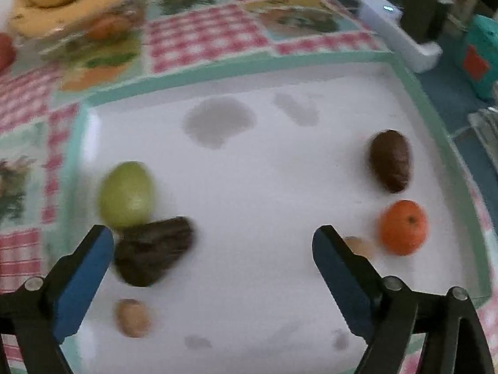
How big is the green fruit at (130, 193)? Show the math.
Physical size: about 3.9 cm
Edges: (97, 202), (154, 188)
Size in pixels = sqrt((154 - 97)^2 + (202 - 188)^2) = 59 px
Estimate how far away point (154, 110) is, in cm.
23.5
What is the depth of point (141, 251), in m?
0.143
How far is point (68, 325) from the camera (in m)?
0.063
